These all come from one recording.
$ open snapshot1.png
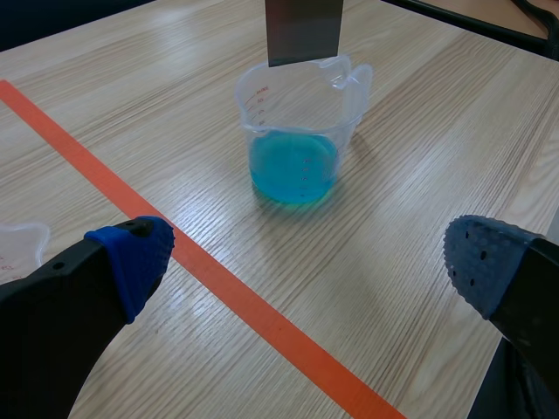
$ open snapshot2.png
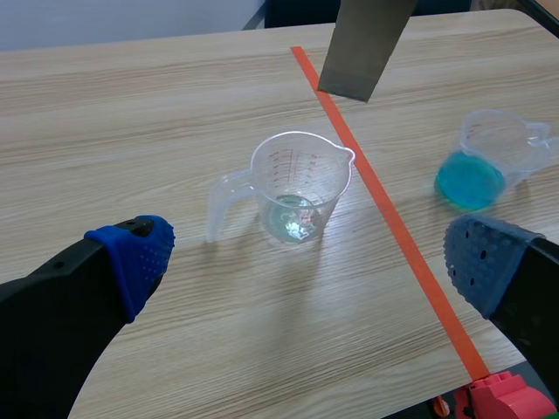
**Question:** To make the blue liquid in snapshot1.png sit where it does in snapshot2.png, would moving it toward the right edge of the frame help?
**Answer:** yes

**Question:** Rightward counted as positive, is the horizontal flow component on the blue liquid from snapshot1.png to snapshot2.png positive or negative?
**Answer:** positive

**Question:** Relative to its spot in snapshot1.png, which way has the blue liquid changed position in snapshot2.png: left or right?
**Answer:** right

